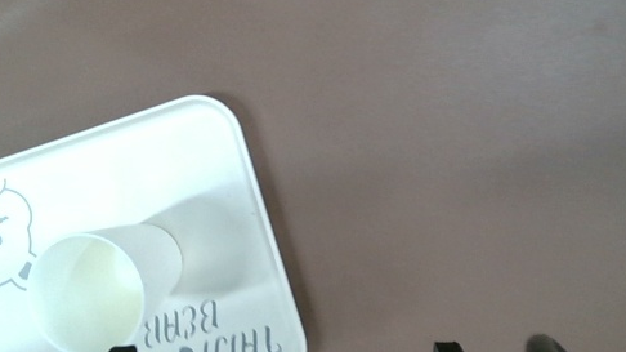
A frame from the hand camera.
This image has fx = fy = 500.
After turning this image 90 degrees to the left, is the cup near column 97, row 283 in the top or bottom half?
bottom
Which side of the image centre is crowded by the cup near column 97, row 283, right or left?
left
